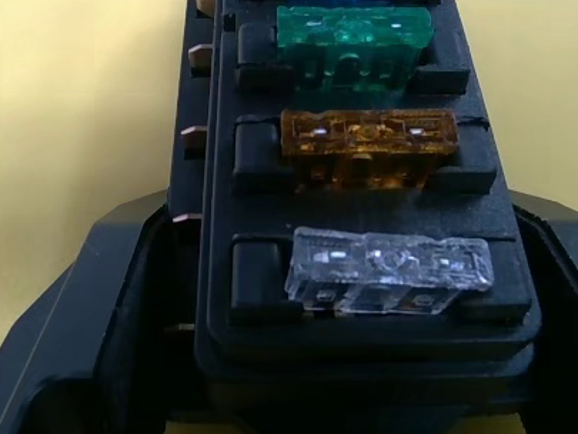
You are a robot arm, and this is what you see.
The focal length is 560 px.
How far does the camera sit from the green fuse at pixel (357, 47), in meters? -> 0.075 m
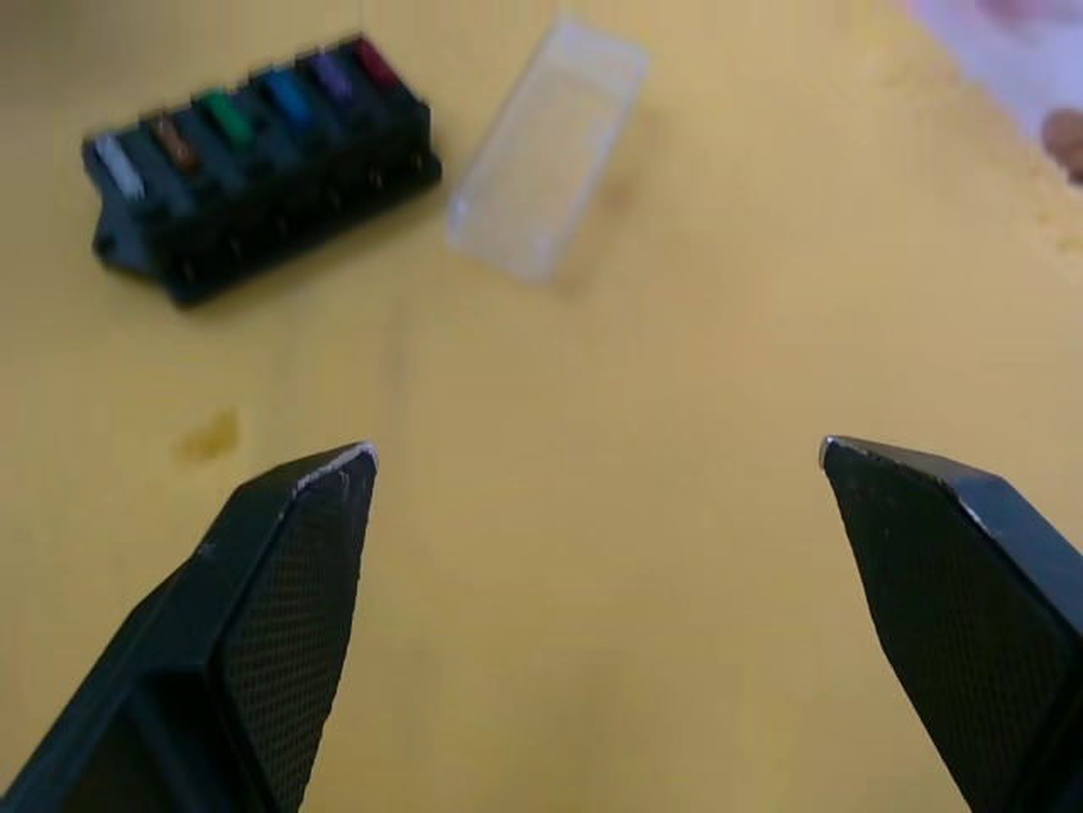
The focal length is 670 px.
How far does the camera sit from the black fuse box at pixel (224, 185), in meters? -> 0.180 m
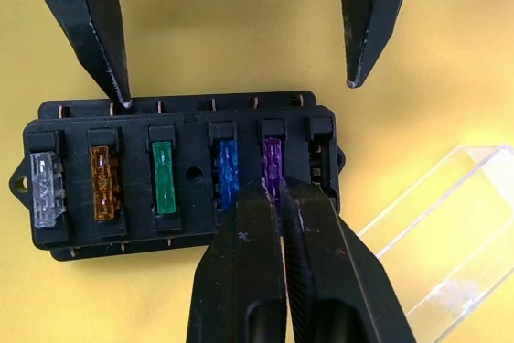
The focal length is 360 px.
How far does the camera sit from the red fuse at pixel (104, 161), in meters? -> 0.096 m
